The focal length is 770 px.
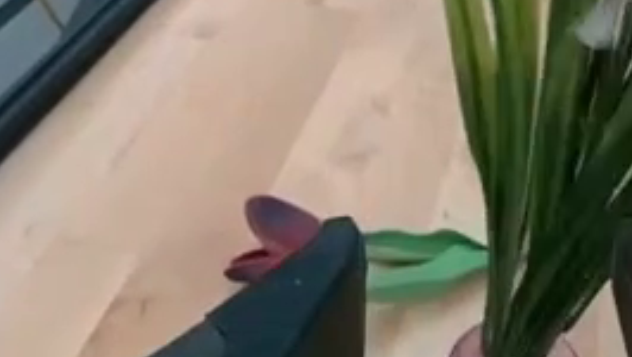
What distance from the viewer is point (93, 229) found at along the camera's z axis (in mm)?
434

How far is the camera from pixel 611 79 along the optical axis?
0.125 m

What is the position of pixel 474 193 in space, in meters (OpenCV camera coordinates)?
(0.091, 0.009, 0.438)

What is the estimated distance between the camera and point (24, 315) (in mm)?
395

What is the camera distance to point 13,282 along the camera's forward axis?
41.0 centimetres

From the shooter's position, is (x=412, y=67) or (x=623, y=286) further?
(x=412, y=67)

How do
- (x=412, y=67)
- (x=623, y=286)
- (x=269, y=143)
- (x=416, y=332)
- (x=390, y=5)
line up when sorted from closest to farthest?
(x=623, y=286) < (x=416, y=332) < (x=269, y=143) < (x=412, y=67) < (x=390, y=5)

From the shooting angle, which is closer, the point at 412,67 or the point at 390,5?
the point at 412,67

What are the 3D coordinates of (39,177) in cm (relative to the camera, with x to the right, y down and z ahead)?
(-15.6, -0.1, 46.5)

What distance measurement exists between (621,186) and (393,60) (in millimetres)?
412

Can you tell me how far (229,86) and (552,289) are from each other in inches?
15.63

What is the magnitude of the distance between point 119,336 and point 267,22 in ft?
0.909

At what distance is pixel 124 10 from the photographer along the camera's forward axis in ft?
1.902

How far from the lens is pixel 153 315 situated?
39.1 centimetres

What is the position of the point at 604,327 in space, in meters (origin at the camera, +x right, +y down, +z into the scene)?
(0.141, 0.073, 0.364)

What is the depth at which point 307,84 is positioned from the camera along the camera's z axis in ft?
1.704

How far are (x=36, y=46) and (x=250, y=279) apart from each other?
2122mm

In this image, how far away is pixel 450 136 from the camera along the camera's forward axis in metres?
0.473

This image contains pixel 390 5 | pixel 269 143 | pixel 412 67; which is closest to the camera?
pixel 269 143

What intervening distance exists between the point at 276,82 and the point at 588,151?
15.82 inches

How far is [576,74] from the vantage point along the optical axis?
0.126 m

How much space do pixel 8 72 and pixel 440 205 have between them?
2.037 m
